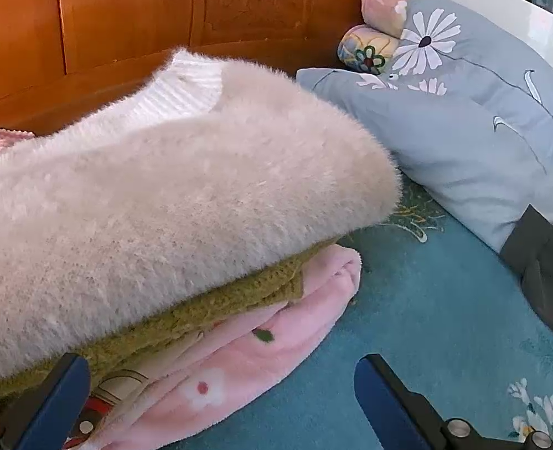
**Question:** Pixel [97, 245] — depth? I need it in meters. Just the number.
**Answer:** 0.10

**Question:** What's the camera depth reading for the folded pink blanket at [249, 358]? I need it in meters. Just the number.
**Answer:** 0.21

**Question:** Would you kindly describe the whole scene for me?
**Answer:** A stack of soft, folded fabrics, with a fluffy beige item on top and olive and pink ones beneath, sits on a teal floral surface. Blue-grey bedding with white flowers lies at the upper right, and reddish-brown wooden panels are behind. Dark gripper fingers are visible along the bottom edge.

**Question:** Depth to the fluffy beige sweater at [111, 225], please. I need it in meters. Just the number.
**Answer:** 0.11

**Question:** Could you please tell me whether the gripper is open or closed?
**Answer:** It is open.

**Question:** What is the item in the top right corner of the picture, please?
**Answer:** Blue-grey bedding with white flowers

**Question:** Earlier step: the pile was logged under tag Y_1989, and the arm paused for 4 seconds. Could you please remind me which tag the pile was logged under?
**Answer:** Y_1989

